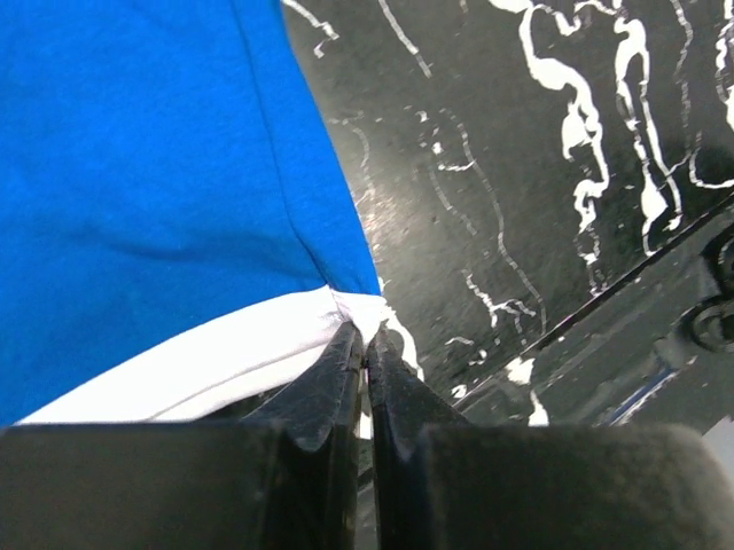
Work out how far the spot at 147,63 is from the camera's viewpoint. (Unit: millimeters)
150 millimeters
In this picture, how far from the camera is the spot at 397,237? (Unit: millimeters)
199 millimeters
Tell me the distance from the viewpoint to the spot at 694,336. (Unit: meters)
0.27 meters
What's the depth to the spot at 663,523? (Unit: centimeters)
3 centimeters
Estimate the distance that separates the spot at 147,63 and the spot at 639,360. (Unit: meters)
0.26 meters
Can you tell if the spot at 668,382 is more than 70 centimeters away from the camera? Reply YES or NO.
NO
